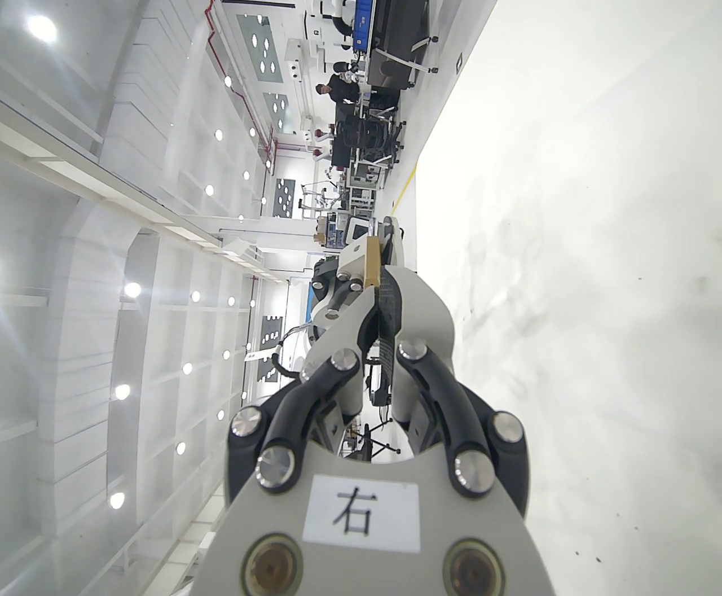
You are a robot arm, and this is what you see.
please estimate depth for the narrow brass bar at [371, 263]
In cm, please.

16.4 centimeters.

What's the distance to pixel [633, 399] from the camera position (cm)?

13.6 centimeters.

Measured from the camera, is pixel [549, 123] farther than pixel [243, 393]? Write 1 for yes and 0 for no.

0

Next, the distance between the narrow brass bar at [371, 263] and pixel [413, 294]. In cm, please.

6.5 centimeters.

